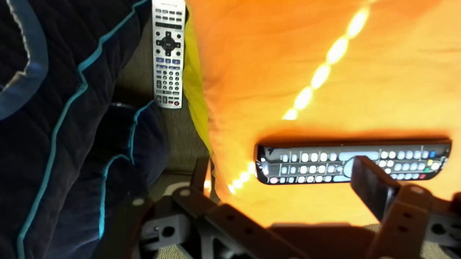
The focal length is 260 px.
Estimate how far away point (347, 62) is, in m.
0.240
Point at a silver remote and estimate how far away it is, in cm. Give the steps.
Location: (168, 71)
Endpoints: (152, 54), (184, 54)
Span in the image = 184 - 152 = 32 px
True span: about 5.0 cm
Depth = focal length * true span / span in the image = 260 * 5.0 / 32 = 40.6 cm
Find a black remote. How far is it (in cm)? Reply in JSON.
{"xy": [309, 158], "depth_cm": 26.5}
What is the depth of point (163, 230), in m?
0.112
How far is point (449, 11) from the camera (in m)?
0.226
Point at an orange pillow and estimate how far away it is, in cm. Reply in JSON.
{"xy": [252, 71], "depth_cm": 25.5}
